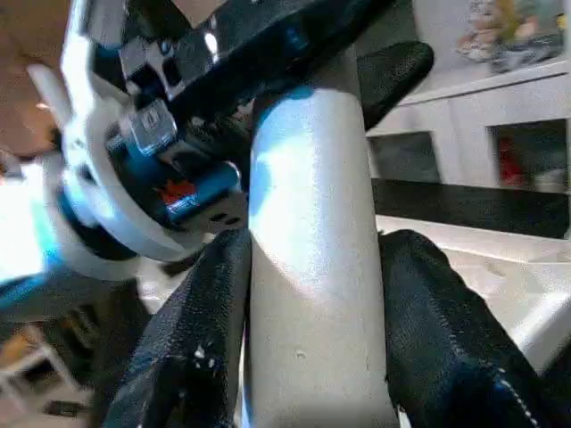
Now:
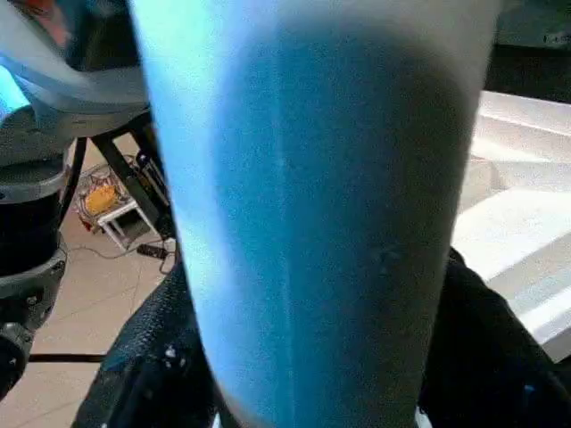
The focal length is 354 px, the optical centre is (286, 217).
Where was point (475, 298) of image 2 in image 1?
on the gripper
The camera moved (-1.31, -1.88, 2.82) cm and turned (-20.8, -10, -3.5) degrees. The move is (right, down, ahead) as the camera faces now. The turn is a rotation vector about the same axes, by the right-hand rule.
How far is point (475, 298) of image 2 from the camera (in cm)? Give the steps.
Match in image 1: it moves with the camera, so can't triangulate
Depth by eye ~ 7.1 cm
